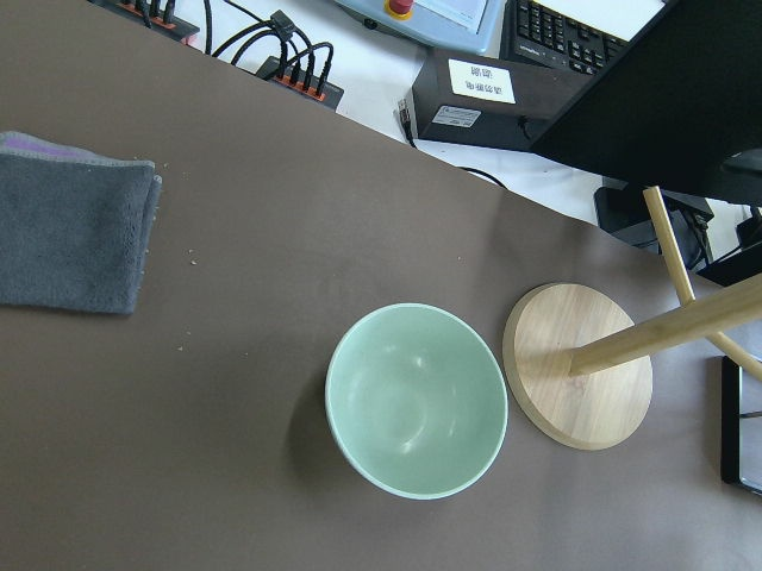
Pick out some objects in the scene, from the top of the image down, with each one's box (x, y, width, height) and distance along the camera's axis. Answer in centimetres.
black keyboard: [500, 0, 127, 75]; 76.0 cm
black monitor: [531, 0, 231, 206]; 46.0 cm
black metal box: [412, 49, 176, 102]; 61.7 cm
black power strip: [255, 56, 89, 55]; 61.9 cm
gray cloth: [0, 132, 162, 182]; 39.4 cm
light green bowl: [325, 303, 182, 197]; 42.3 cm
black framed object: [720, 357, 42, 138]; 49.5 cm

